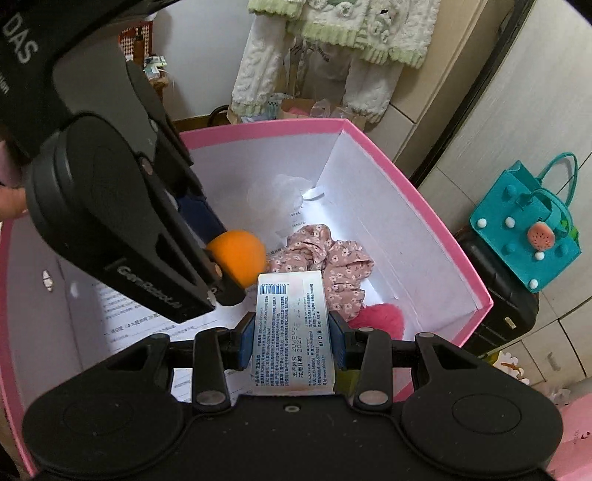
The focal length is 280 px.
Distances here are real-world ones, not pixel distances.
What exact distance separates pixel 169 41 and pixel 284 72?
0.540 m

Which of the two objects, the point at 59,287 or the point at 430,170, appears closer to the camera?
the point at 59,287

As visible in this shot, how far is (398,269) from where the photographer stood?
0.226 meters

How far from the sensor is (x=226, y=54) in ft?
3.231

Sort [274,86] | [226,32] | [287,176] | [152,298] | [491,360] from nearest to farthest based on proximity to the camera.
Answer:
[152,298] → [287,176] → [274,86] → [491,360] → [226,32]

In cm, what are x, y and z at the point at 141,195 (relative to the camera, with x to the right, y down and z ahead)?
(-4.8, -1.9, 7.8)

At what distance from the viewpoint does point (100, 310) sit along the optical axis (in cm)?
18.3

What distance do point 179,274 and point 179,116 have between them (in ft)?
4.482

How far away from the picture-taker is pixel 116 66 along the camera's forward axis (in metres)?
0.073

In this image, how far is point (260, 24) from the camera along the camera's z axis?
50.5 centimetres

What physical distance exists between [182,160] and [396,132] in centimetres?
99.6

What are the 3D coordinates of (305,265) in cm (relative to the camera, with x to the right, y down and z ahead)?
(1.1, 0.8, 22.2)

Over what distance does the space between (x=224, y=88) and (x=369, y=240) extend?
127.3 cm

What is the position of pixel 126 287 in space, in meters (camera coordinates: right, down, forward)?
(-0.051, 0.010, 0.074)

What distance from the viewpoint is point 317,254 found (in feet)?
0.745

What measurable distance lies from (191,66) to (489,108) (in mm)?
1162

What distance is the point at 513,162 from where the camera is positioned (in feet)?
1.802

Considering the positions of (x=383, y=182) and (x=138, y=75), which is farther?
(x=383, y=182)

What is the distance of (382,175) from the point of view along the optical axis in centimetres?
21.3

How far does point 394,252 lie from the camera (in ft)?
0.737

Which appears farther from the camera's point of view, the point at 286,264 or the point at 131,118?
the point at 286,264

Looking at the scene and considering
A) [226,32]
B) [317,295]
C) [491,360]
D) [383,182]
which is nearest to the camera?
[317,295]
